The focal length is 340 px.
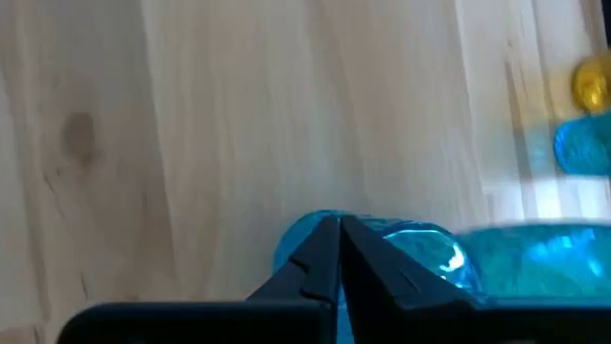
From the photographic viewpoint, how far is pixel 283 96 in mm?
191

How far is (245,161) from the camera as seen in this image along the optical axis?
183 mm

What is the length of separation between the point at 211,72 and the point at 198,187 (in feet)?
0.200

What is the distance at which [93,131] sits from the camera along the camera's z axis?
0.661 ft

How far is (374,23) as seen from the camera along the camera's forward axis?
0.211m

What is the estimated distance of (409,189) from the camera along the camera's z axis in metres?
0.212

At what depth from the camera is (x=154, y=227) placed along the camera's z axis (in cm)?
20.8

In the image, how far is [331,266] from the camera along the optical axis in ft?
0.232

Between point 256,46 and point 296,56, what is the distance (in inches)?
0.91

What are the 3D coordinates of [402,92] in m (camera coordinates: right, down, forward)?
(0.062, -0.050, 0.215)

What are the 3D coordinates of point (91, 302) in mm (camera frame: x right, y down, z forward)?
(-124, 75, 196)

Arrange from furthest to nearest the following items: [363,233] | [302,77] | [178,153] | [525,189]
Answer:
[525,189]
[302,77]
[178,153]
[363,233]

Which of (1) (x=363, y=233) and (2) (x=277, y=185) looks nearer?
(1) (x=363, y=233)

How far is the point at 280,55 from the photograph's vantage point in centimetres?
19.2

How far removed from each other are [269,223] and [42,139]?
0.456 feet

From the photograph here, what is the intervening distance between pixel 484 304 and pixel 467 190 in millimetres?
210

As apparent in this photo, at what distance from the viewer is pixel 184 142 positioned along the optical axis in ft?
0.570

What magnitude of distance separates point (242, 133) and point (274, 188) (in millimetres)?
34

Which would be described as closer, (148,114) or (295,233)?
(295,233)

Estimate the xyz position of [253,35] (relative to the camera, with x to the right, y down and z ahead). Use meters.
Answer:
(-0.029, -0.076, 0.188)

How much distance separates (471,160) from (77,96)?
0.251 metres

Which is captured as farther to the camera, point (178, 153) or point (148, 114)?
point (148, 114)

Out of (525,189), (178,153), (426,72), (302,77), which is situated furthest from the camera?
(525,189)
